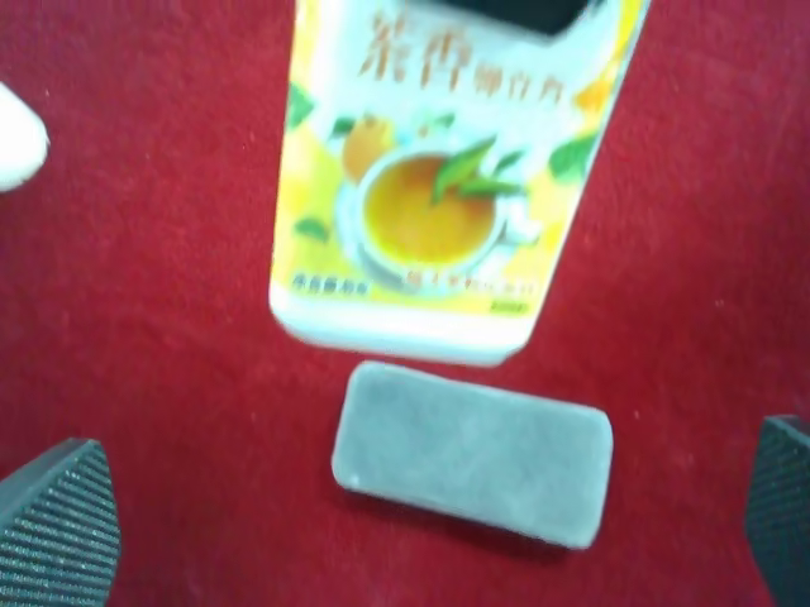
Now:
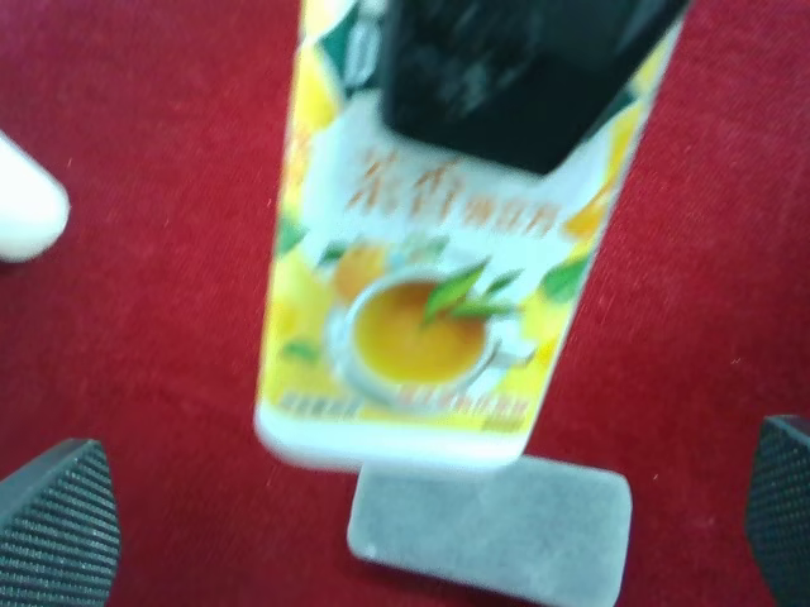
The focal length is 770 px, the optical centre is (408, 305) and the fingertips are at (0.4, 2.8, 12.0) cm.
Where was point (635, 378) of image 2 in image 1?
[620, 319]
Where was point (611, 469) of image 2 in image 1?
[594, 406]
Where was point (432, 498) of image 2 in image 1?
[416, 429]
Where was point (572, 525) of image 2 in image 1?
[554, 459]
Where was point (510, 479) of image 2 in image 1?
[494, 413]
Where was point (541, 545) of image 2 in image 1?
[522, 478]
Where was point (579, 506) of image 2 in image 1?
[560, 440]
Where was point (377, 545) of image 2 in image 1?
[361, 475]
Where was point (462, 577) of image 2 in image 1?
[445, 507]
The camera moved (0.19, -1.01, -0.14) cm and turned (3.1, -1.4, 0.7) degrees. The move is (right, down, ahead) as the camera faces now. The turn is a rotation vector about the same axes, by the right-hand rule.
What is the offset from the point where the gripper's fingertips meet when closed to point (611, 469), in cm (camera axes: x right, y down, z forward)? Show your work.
In image 1: (594, 406)
Lens distortion: small
With the camera's turn undone = (594, 406) rotated by (-3.1, 1.4, -0.7) degrees = (617, 447)
Disparity in y = 447 - 469 = -22 px
Pixels from centre = 447 - 305 = 142 px
Depth = (focal length * move down - pixels from centre * move ahead) / disparity = (770 * (-1.01) - 142 * (-0.14)) / (-22) = (-777.7 - (-19.88)) / (-22) = -757.82 / (-22) = 34.4 cm
Right of the camera = (x - centre x) * depth / focal length = (611 - 408) * 34.4 / 770 = 9.1 cm
Down from the camera = (y - centre y) * depth / focal length = (469 - 305) * 34.4 / 770 = 7.3 cm
Offset = (right, down, depth) - fingertips = (9.1, 7.3, 34.4) - (0.4, 2.8, 12.0) = (8.7, 4.5, 22.4) cm
Between the fingers? no
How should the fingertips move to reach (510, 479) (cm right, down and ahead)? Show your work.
In image 1: (494, 413)
Lens distortion: small
With the camera's turn undone = (494, 413) rotated by (-3.1, 1.4, -0.7) degrees = (516, 455)
Disparity in y = 455 - 479 = -24 px
Pixels from centre = 455 - 305 = 150 px
Depth = (focal length * move down - pixels from centre * move ahead) / disparity = (770 * (-1.01) - 150 * (-0.14)) / (-24) = (-777.7 - (-21)) / (-24) = -756.7 / (-24) = 31.5 cm
Right of the camera = (x - centre x) * depth / focal length = (510 - 408) * 31.5 / 770 = 4.2 cm
Down from the camera = (y - centre y) * depth / focal length = (479 - 305) * 31.5 / 770 = 7.1 cm
Offset = (right, down, depth) - fingertips = (4.2, 7.1, 31.5) - (0.4, 2.8, 12.0) = (3.8, 4.3, 19.5) cm
Between the fingers? no
